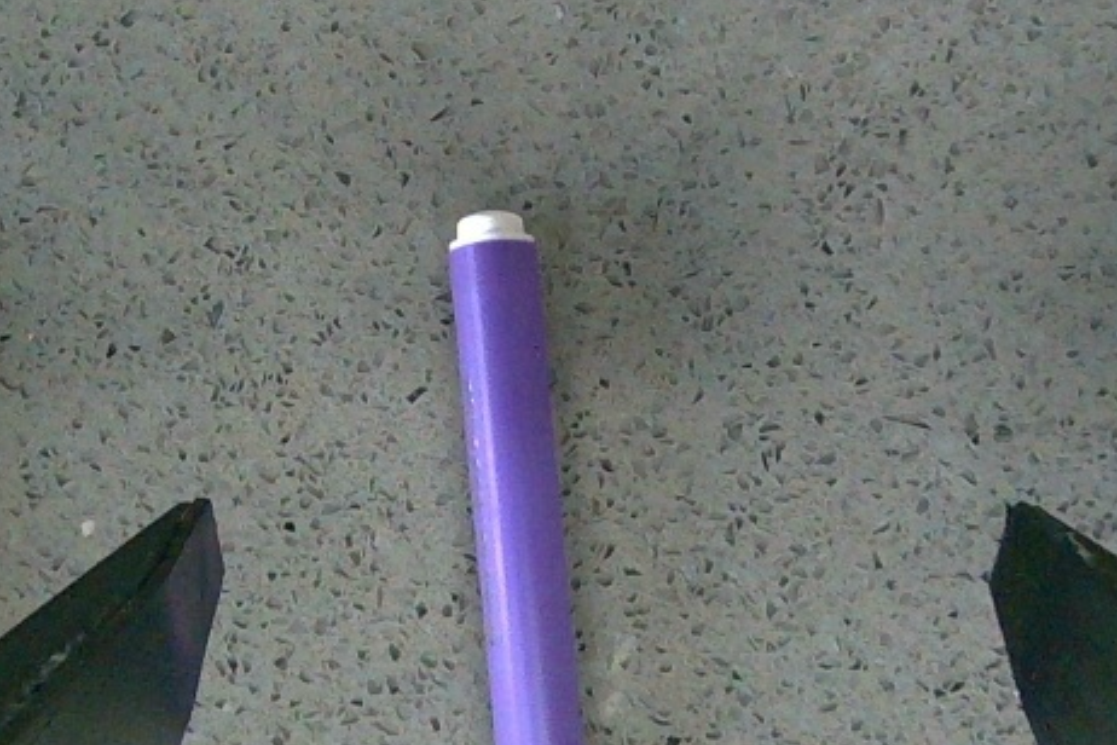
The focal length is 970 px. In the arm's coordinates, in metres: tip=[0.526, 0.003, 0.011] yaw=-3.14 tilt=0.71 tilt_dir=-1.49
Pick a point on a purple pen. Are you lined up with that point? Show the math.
Purple pen: at (518, 528)
Going straight down, the gripper lands at: (580, 531)
Error right in the image ≈ -0.011 m
Error up in the image ≈ 0.000 m
Image right, in the arm's axes = (cos(yaw), sin(yaw)) = (cos(-3.14), sin(-3.14)) = (-1.000, -0.002)
Image up, in the arm's axes = (-sin(yaw), cos(yaw)) = (0.002, -1.000)
Move = error right × image right + error up × image up = -0.011 × (-1.000, -0.002) + 0.000 × (0.002, -1.000) = (0.011, 0.000) m
Target = tip + move = (0.526, 0.003) + (0.011, 0.000) = (0.537, 0.003) m
Distance to move = √(0.011² + 0.000²) = 0.011 m
Lined up (within 0.02 m)? 0.011 < 0.02, so yes
